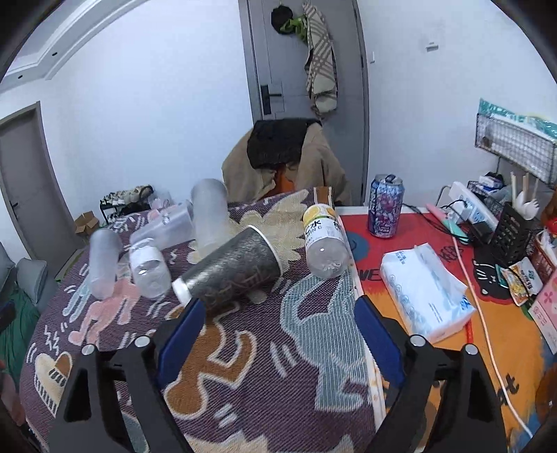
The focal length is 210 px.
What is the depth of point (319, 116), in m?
1.411
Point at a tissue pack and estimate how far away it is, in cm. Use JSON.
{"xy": [434, 308], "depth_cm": 19.0}
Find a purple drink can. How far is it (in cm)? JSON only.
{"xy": [387, 189], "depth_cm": 33.3}
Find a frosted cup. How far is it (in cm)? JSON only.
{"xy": [105, 247], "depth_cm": 35.1}
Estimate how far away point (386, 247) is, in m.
0.370
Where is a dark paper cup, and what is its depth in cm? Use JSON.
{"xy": [244, 263], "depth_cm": 27.0}
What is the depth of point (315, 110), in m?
1.340
